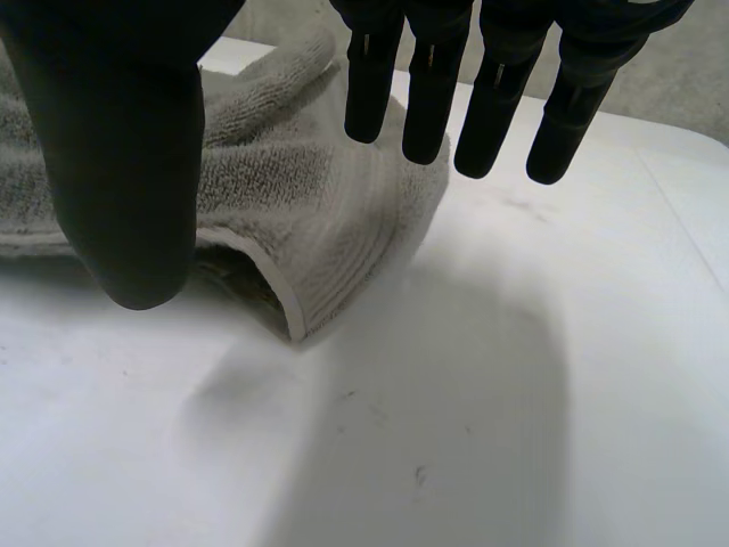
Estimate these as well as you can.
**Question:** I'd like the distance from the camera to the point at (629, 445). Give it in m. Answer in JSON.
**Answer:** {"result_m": 0.148}

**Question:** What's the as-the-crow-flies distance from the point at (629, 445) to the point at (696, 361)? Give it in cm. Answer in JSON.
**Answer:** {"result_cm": 6.7}

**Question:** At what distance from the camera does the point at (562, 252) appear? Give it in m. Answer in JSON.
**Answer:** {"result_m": 0.249}

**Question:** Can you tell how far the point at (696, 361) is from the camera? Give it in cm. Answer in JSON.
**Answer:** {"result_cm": 18.7}

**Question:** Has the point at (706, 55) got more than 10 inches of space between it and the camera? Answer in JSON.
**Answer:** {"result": true}

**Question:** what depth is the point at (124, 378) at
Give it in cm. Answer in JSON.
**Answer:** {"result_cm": 14.4}

